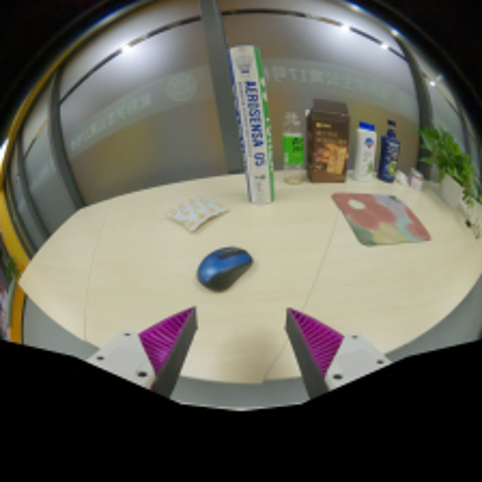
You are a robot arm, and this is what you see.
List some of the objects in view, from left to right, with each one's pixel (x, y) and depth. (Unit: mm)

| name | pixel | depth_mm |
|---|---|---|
| white tissue packet | [192, 214] | 411 |
| blue computer mouse | [222, 267] | 269 |
| clear bottle | [293, 156] | 460 |
| brown box | [328, 121] | 383 |
| white bottle | [366, 136] | 401 |
| colorful mouse pad | [373, 218] | 354 |

